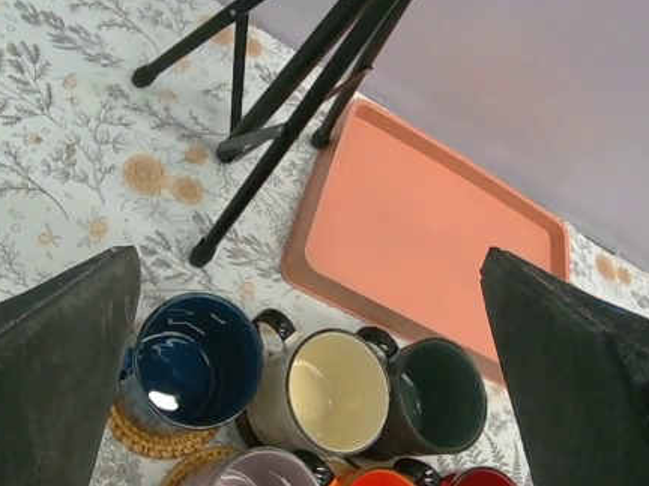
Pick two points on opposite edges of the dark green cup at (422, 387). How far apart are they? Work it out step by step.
Actual size ≈ 8.6 cm
Endpoints: (421, 340), (425, 453)
Apparent size = √((425 − 421)² + (453 − 340)²) = 113 px
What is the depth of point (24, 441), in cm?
9.2
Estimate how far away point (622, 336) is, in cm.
8.9
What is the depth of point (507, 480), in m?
0.468
